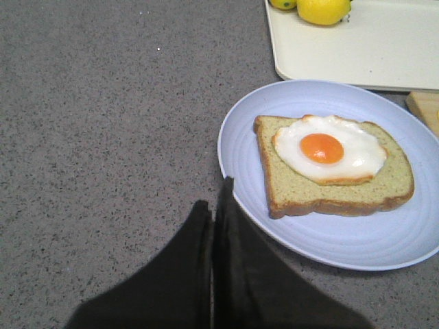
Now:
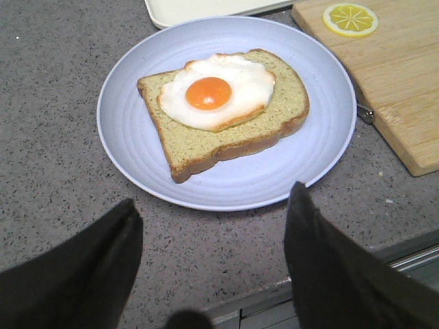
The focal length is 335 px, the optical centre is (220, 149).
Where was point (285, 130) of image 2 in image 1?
[386, 205]
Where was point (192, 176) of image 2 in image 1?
[285, 216]
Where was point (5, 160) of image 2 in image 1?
[127, 146]
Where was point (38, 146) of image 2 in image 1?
[157, 144]
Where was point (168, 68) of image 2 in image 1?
[283, 114]
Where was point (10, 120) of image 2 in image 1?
[138, 115]
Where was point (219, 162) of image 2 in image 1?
[313, 212]
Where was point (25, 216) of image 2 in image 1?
[133, 200]
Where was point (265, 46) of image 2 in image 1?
[378, 121]
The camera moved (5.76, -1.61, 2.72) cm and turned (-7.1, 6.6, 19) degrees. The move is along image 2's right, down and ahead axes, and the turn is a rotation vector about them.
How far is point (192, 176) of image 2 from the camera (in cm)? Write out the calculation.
Same point in image 1: (285, 216)
Lens distortion: small
Without the rotation = (285, 216) rotated by (7.1, -6.6, -19) degrees = (257, 156)
Parallax in x = 257 − 192 = 65 px
Pixels from centre = 257 − 220 = 37 px
Depth = (focal length × move right − pixels from centre × move ahead) ÷ parallax = (335 × 5.76 − 37 × 2.72) ÷ 65 = (1929.6 − 100.64) ÷ 65 = 1828.96 ÷ 65 = 28.1 cm
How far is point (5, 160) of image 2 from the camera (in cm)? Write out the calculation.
Same point in image 1: (127, 146)
Lens distortion: small
Without the rotation = (127, 146) rotated by (7.1, -6.6, -19) degrees = (82, 142)
Parallax in x = 82 − 5 = 77 px
Pixels from centre = 82 − 220 = -138 px
Depth = (focal length × move right − pixels from centre × move ahead) ÷ parallax = (335 × 5.76 − (-138) × 2.72) ÷ 77 = (1929.6 − (-375.36)) ÷ 77 = 2304.96 ÷ 77 = 29.9 cm
